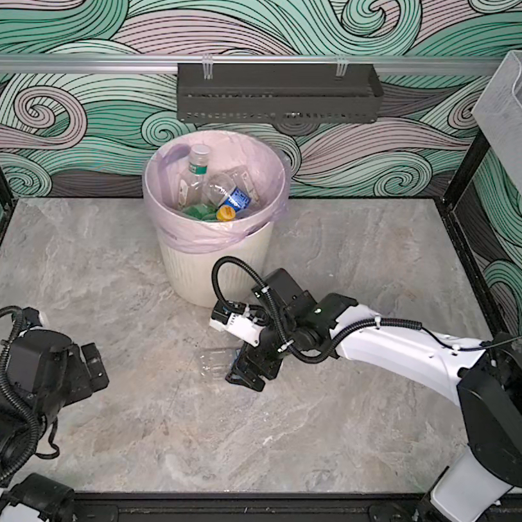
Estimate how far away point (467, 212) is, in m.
1.21
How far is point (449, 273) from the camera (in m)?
1.09
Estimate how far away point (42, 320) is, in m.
0.67
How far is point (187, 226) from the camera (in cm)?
79.9
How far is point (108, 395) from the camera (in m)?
0.90
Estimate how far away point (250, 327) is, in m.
0.78
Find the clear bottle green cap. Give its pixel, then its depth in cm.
(196, 192), 97.1 cm
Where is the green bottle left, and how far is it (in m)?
(203, 212), 0.921 m
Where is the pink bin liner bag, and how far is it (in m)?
(169, 160), 0.941 m
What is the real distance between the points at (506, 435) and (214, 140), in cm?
69.9
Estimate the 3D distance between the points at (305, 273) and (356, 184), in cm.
33.2
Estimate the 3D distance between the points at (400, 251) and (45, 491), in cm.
89.6
